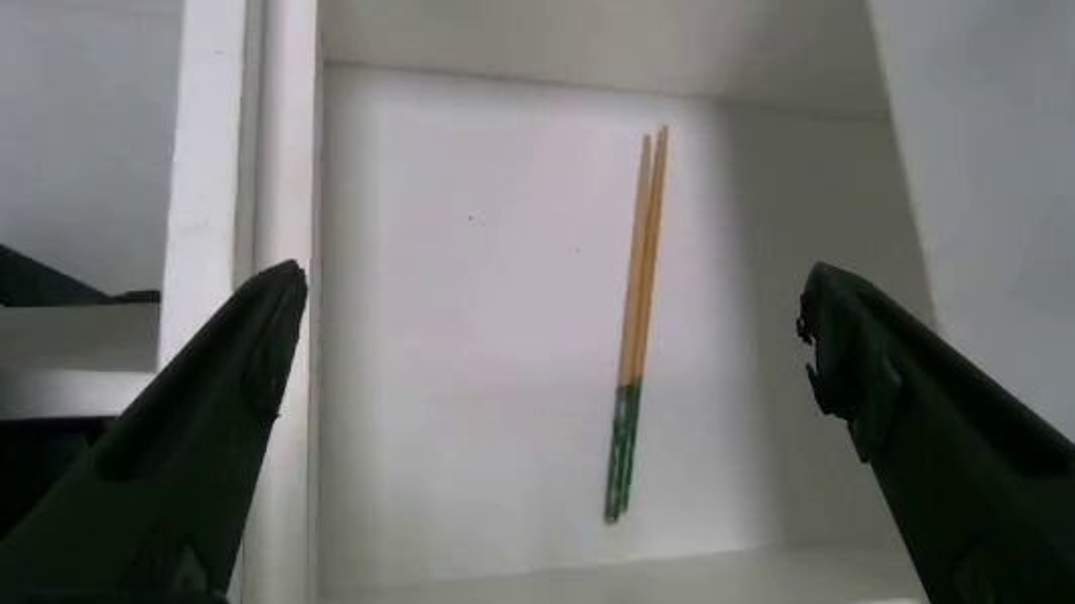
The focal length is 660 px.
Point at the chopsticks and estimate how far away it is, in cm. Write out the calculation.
Position in the image: (633, 320)
Opposite edges: (616, 520), (656, 134)
Apparent size = sqrt((656 - 616)^2 + (520 - 134)^2) = 388 px
Physical size ≈ 23.0 cm
Distance = focal length * physical size / apparent size = 660 * 23.0 / 388 = 39.1 cm
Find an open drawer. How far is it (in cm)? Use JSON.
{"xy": [285, 239], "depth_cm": 21.5}
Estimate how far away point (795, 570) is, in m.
0.310
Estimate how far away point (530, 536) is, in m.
0.339
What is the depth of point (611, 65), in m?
0.394
